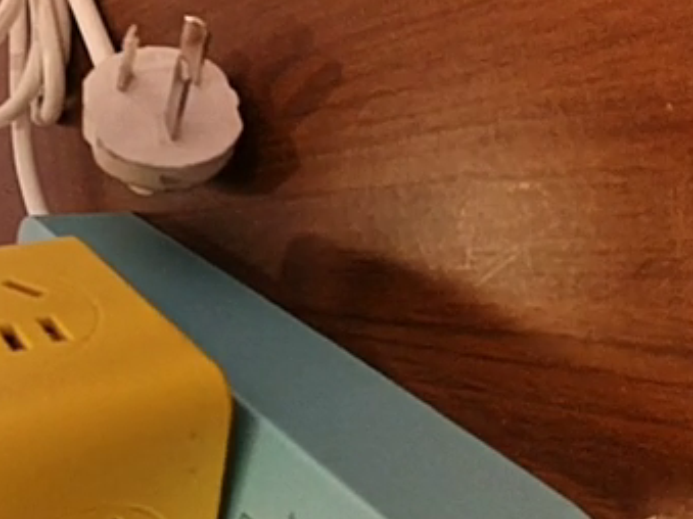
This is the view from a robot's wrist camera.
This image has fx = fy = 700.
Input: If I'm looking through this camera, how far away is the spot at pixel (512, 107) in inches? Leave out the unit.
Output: 4.1
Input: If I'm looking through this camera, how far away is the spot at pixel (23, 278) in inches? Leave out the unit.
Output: 4.2
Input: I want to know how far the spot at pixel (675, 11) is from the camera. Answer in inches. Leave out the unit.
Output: 3.3
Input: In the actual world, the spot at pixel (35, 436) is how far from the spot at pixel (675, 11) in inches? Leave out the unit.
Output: 3.9
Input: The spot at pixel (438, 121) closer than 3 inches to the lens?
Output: No.
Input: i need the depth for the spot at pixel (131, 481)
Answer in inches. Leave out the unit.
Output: 3.3
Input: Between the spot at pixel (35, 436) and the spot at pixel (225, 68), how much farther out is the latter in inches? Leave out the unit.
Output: 3.1
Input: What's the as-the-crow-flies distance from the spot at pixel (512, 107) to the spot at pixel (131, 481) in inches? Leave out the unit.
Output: 3.0
